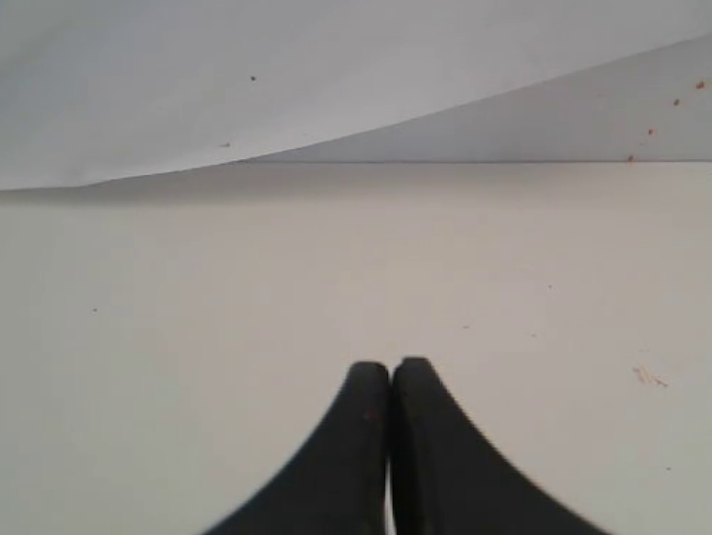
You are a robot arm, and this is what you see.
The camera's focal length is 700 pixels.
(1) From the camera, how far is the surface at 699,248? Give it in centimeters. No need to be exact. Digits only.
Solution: 55
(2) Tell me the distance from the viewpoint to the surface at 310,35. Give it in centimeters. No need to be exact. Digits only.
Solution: 56
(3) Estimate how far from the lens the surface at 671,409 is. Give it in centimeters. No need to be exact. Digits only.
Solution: 40
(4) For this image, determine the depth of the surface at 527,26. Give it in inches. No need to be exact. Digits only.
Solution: 22
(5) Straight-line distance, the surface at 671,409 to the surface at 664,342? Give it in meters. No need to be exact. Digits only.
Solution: 0.06
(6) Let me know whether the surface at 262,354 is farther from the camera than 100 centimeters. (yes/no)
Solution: no
